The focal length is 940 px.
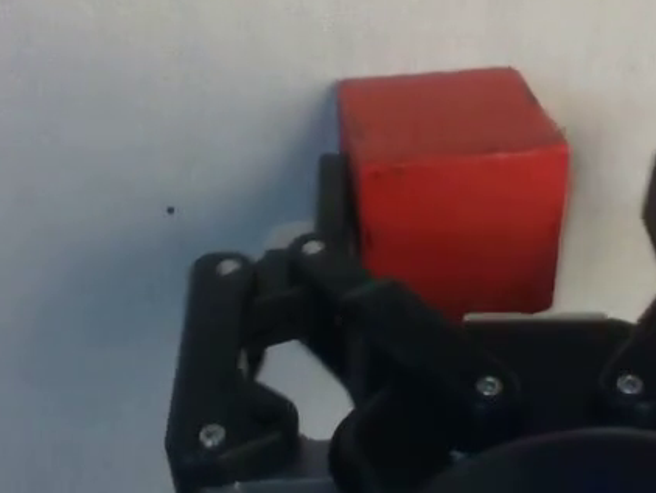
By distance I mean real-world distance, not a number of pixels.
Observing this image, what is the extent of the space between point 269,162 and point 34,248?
0.233ft

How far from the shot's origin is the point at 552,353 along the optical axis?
149 millimetres

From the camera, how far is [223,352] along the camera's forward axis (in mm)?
164

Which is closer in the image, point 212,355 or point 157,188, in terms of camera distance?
point 212,355

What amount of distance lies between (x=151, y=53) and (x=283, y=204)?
5.5cm

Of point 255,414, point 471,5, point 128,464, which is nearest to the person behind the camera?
point 255,414

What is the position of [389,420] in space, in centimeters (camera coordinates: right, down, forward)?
(0.9, 2.6, 14.1)

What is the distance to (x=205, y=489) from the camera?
146 millimetres

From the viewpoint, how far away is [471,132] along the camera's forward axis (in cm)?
22.3

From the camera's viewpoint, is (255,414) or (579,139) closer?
(255,414)

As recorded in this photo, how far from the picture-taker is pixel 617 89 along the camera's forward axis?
0.263 meters

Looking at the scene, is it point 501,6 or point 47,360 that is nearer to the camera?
point 501,6

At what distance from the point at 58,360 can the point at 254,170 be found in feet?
0.292

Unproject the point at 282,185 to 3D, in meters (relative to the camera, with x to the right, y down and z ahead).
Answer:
(-0.013, -0.017, 0.271)

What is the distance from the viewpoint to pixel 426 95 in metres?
0.243

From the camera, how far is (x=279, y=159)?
0.873 feet

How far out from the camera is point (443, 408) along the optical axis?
13.6cm

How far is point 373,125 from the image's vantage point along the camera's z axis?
0.230 m

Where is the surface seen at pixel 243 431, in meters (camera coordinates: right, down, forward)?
(-0.013, 0.029, 0.148)

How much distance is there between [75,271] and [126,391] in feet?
0.156

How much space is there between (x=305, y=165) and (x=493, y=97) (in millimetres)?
57

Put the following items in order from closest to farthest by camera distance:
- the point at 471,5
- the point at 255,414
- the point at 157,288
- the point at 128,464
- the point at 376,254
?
the point at 255,414
the point at 376,254
the point at 471,5
the point at 157,288
the point at 128,464
